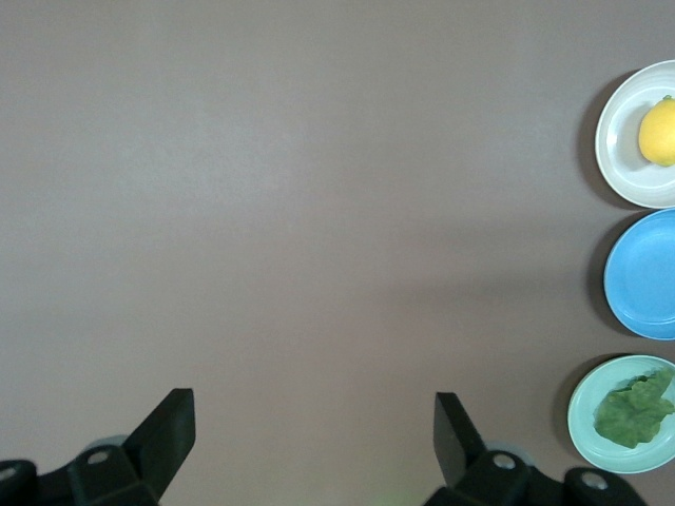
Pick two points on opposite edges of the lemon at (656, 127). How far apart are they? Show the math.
Physical size ≈ 7.8 cm
Edges: (656, 104), (656, 163)
Size in pixels = 163 - 104 = 59 px
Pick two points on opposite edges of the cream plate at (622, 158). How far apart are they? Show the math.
Physical size ≈ 17.6 cm
Edges: (634, 73), (634, 202)
Size in pixels = 202 - 73 = 129 px
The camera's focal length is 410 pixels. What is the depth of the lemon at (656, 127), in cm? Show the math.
Depth = focal length · physical size / size in pixels = 410 · 7.8 / 59 = 54.2 cm
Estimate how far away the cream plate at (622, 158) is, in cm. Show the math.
Depth = focal length · physical size / size in pixels = 410 · 17.6 / 129 = 55.9 cm
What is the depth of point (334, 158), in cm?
59.4
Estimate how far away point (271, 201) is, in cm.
60.5
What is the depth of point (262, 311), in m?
0.633
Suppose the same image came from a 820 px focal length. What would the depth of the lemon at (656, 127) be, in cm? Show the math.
Depth = focal length · physical size / size in pixels = 820 · 7.8 / 59 = 108.4 cm
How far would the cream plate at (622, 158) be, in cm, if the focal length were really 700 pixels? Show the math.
Depth = focal length · physical size / size in pixels = 700 · 17.6 / 129 = 95.5 cm
